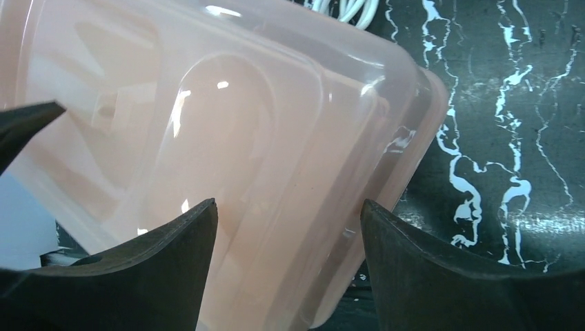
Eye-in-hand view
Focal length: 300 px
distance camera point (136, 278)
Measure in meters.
~0.071 m.

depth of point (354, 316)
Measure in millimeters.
~345 mm.

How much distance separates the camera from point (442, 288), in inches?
~2.7 in.

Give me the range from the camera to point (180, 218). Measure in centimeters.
~11.5 cm.

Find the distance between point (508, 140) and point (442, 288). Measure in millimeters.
~263 mm.

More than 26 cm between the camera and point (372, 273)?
No.

